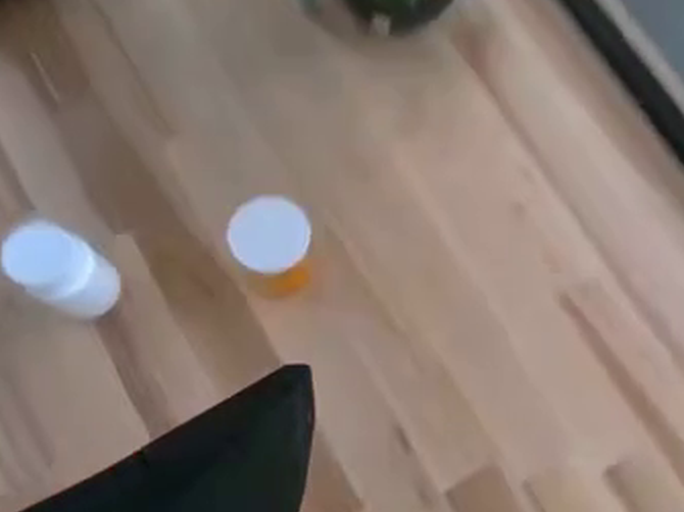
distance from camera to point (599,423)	40.4 cm
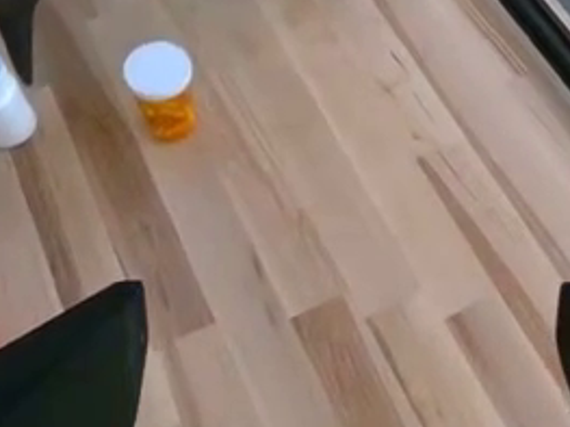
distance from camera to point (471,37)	55.9 cm
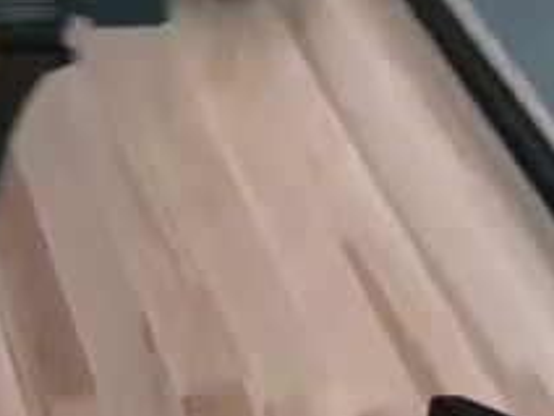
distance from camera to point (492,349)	53.7 cm
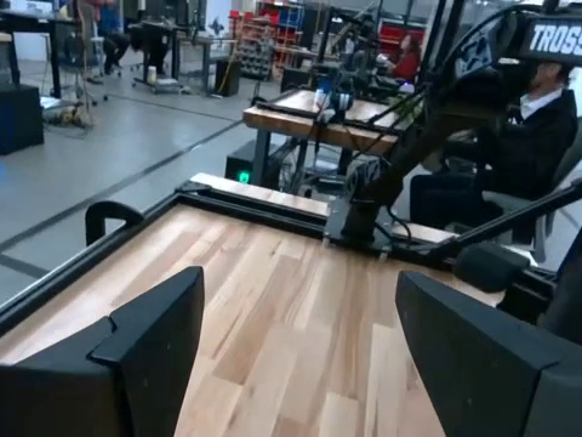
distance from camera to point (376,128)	177.3 cm
